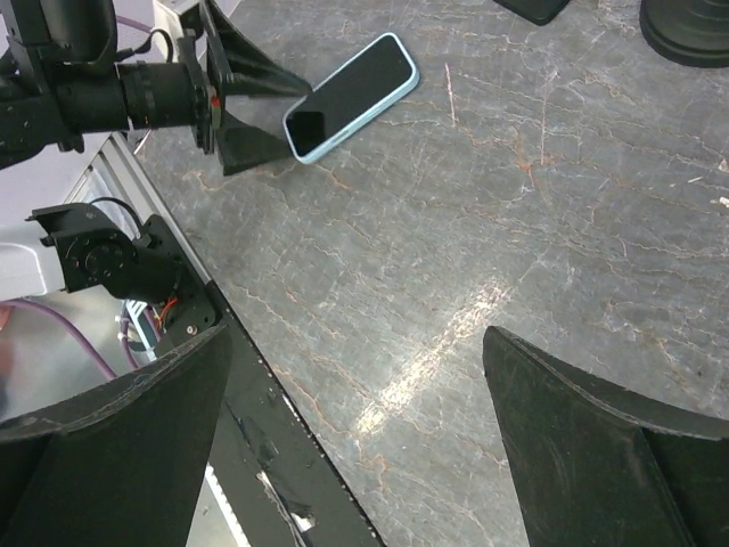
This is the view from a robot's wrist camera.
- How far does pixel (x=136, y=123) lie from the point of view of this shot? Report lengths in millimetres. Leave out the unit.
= 393
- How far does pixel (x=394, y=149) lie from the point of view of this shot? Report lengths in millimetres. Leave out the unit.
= 429
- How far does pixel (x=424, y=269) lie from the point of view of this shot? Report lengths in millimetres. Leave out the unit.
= 388
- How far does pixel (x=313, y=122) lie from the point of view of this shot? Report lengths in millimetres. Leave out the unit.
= 472
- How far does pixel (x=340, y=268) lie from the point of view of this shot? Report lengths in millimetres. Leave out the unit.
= 431
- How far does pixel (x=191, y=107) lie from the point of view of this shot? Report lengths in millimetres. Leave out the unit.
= 403
